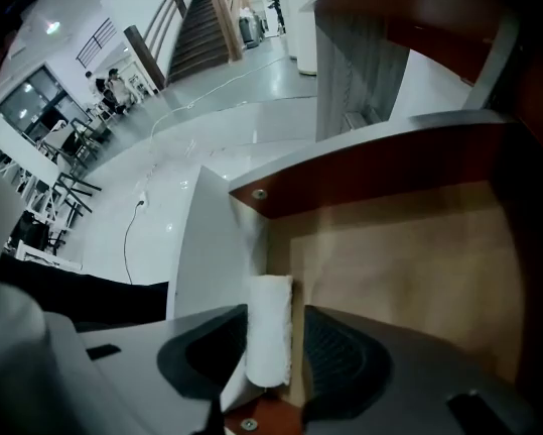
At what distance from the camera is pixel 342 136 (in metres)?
0.075

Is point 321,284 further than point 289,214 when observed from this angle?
No

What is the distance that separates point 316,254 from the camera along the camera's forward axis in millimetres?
116

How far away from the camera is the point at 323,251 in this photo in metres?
0.113

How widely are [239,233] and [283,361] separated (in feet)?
0.353

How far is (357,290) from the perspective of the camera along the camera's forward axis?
0.088m

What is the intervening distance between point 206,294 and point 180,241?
39 mm

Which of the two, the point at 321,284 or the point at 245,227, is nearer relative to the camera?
the point at 321,284

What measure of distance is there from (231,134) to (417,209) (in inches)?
44.74

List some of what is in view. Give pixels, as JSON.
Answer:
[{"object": "desk drawer", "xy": [403, 276]}]

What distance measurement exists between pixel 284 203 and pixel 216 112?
3.375ft

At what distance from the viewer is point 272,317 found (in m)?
0.100

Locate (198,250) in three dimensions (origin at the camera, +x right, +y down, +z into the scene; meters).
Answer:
(-0.049, 0.022, 0.095)

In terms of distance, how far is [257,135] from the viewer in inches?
39.08

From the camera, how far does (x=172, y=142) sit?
1.011 m

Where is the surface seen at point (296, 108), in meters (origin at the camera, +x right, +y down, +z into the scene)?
(0.144, -0.651, 0.806)

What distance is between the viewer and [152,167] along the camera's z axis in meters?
1.188

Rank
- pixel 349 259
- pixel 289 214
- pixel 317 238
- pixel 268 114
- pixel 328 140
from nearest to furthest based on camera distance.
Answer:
pixel 328 140
pixel 349 259
pixel 317 238
pixel 289 214
pixel 268 114
